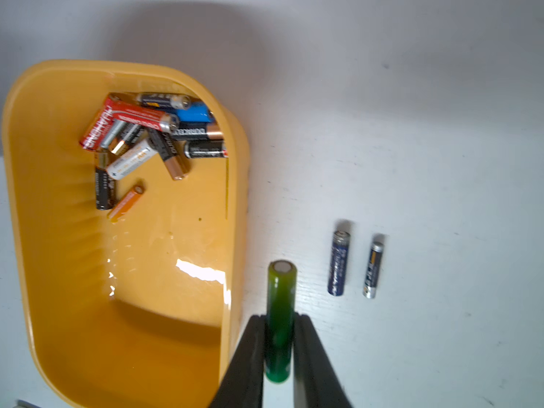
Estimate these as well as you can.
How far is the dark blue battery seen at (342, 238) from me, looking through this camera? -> 18.7 centimeters
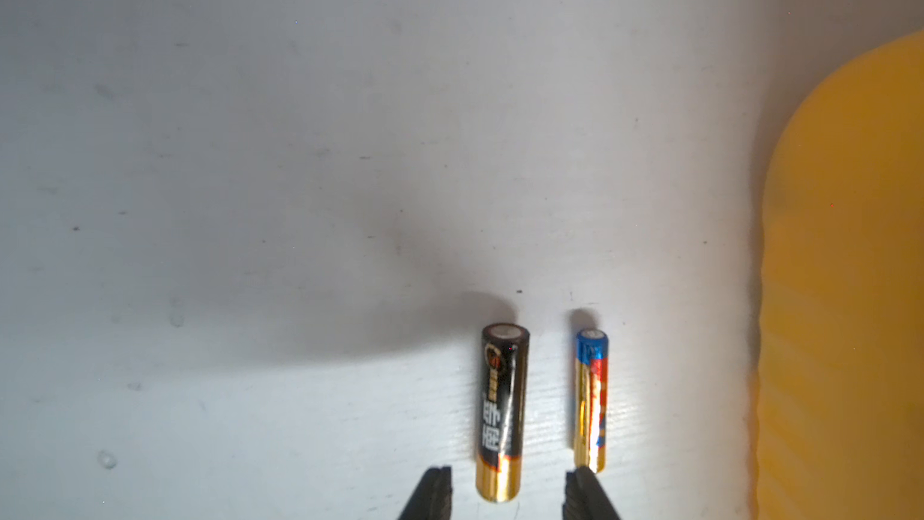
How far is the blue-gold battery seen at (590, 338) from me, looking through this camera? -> 12.1 centimeters
